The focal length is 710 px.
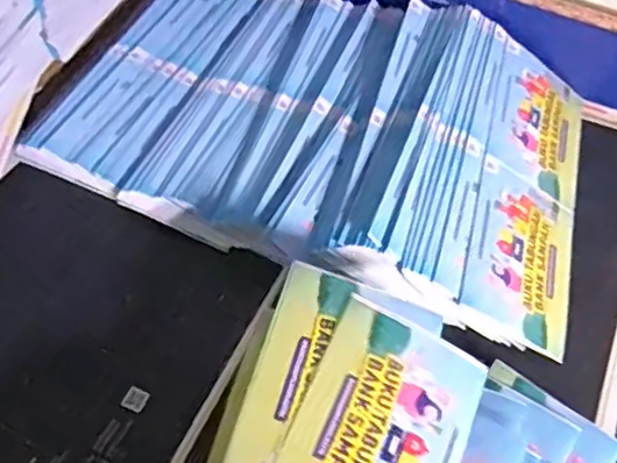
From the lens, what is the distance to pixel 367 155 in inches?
23.63

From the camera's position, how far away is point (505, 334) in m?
0.54

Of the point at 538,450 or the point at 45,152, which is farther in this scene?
the point at 45,152

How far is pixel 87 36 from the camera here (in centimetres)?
70.6

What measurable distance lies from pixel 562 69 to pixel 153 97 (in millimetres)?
409

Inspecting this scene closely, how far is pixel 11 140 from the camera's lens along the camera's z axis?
63.9cm

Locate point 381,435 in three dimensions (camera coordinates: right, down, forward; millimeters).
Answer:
(44, 124, 422)

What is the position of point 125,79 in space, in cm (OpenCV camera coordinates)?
(-17.8, -14.8, 69.8)

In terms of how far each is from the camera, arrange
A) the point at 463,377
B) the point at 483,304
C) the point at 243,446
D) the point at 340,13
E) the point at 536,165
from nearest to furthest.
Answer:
the point at 243,446
the point at 463,377
the point at 483,304
the point at 536,165
the point at 340,13

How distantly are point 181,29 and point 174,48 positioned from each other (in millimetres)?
27

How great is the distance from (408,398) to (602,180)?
1.141 ft

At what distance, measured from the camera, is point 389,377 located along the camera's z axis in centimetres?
44.1

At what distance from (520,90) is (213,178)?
30.0 cm

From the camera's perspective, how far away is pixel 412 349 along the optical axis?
1.491ft

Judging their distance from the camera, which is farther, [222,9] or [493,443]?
[222,9]

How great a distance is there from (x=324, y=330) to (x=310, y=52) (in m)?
0.35

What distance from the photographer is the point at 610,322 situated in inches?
22.84

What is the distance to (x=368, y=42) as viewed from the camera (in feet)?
2.30

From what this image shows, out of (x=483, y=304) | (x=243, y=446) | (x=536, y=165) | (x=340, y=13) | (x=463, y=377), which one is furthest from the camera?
(x=340, y=13)

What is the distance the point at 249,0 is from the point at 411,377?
49.5cm

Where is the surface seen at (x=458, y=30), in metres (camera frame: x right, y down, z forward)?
(0.144, -0.193, 0.682)

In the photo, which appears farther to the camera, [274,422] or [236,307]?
[236,307]

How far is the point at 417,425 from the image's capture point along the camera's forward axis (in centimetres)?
43.4
